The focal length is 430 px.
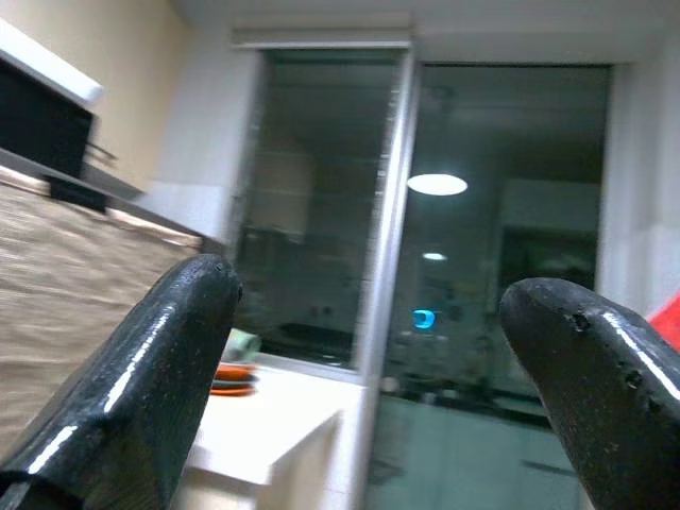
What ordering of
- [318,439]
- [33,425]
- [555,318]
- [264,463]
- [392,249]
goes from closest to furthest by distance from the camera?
[33,425], [555,318], [264,463], [318,439], [392,249]

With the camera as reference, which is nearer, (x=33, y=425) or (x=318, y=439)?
(x=33, y=425)

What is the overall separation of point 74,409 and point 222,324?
0.035 meters

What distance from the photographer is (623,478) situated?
2.63 inches

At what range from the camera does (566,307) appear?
0.076 m

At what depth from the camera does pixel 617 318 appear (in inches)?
2.71

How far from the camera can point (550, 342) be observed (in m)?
0.079

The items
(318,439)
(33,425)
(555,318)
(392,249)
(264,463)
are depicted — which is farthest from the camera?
(392,249)

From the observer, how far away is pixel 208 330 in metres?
0.080

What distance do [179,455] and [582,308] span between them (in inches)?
2.87

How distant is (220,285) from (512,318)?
6.4cm

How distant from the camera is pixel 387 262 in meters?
1.268

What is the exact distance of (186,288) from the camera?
0.077 m

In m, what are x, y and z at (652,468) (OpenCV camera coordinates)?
(0.046, 0.031, 0.061)

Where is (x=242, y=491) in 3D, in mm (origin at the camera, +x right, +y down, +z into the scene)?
(-140, 368, 653)

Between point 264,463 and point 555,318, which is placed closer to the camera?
point 555,318

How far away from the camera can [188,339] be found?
0.234 feet

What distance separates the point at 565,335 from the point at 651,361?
0.048ft

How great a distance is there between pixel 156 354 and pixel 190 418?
1.7 centimetres

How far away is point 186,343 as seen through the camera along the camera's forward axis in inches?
2.78

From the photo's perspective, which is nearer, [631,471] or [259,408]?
[631,471]

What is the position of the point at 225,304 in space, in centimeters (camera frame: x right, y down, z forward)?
(-2.3, 1.1, 9.0)

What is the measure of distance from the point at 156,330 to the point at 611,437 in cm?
7.4
